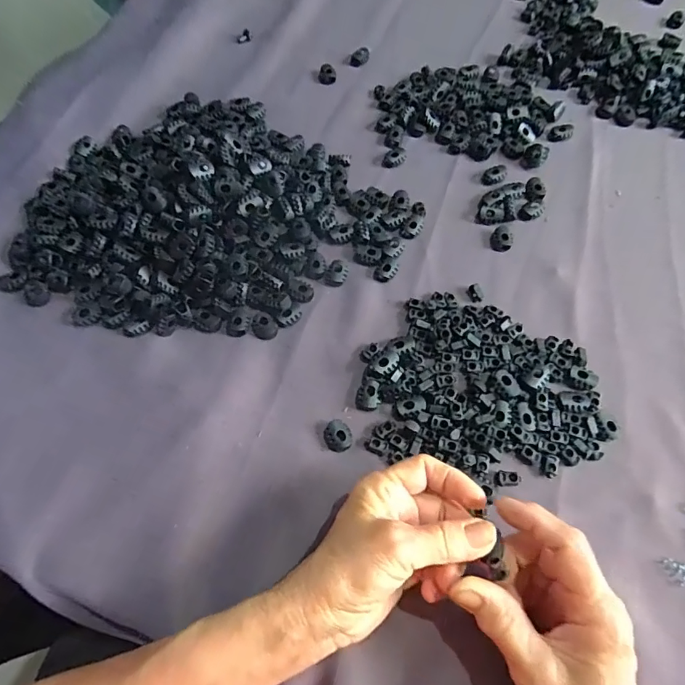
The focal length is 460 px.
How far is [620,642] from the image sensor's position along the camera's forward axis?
0.715ft

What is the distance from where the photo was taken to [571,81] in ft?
1.639

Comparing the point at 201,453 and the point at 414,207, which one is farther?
the point at 414,207

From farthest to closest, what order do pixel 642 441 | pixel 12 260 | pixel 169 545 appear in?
pixel 12 260
pixel 642 441
pixel 169 545

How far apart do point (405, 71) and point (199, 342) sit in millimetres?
385

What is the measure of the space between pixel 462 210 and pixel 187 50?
370 mm

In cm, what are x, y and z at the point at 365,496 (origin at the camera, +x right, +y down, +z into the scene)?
(1.3, 8.7, 26.1)

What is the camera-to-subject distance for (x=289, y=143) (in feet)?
1.481

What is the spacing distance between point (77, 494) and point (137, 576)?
69mm

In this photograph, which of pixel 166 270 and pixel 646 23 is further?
pixel 646 23

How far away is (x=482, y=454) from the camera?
322mm

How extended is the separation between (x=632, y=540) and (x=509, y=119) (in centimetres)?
39.1

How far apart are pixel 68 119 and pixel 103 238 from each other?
0.640ft

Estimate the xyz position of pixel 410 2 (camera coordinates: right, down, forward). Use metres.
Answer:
(0.086, -0.428, 0.579)

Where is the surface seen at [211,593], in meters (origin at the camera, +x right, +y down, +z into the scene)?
(-0.080, 0.154, 0.282)

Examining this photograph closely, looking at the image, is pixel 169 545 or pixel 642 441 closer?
pixel 169 545

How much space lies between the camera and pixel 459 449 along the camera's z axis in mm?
318

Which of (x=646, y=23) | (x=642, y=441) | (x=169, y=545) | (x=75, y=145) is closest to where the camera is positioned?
(x=169, y=545)

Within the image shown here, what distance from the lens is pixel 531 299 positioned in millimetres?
385

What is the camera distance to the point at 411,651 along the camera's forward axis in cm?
26.8

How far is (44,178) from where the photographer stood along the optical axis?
42.5cm

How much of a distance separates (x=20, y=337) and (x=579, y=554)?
401 mm

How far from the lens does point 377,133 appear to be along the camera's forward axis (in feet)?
1.536
